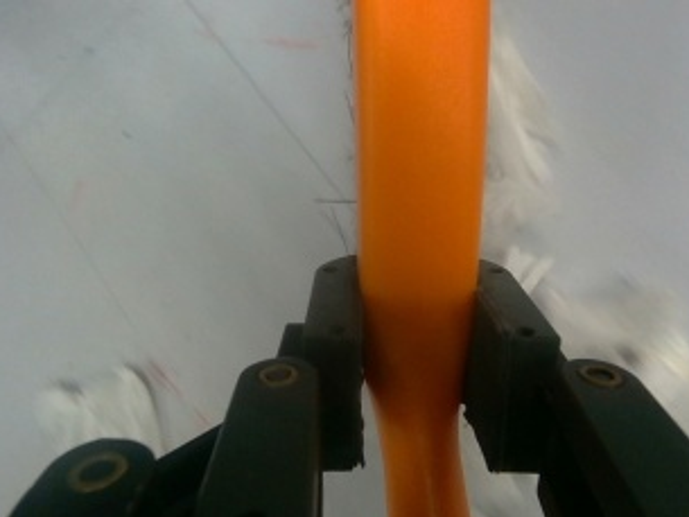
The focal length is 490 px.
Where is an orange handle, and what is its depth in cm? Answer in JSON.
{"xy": [421, 37], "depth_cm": 7.6}
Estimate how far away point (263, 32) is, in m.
0.170
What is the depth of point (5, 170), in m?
0.199
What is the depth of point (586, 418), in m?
0.062
